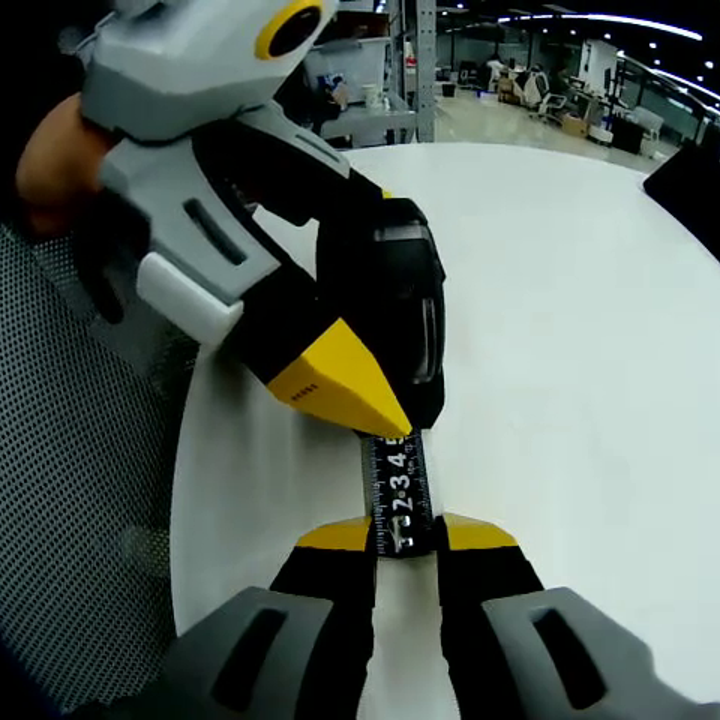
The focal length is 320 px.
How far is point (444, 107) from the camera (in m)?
3.359
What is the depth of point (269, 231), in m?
0.258
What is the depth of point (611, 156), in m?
2.506
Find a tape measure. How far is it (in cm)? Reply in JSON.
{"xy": [393, 464], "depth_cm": 12.7}
